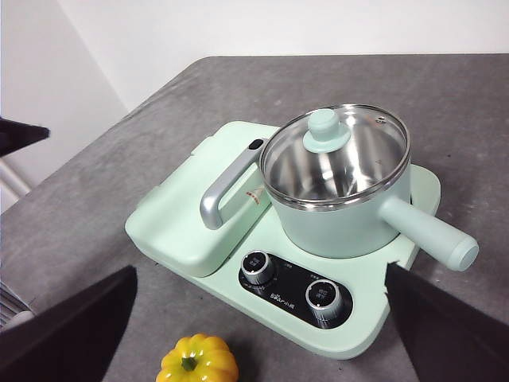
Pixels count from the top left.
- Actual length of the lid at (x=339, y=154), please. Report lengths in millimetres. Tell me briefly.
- End to end, the lid at (x=339, y=154) spans about 152 millimeters.
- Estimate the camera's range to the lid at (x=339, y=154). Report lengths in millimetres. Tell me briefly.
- The camera sees the lid at (x=339, y=154) at a depth of 372 millimeters.
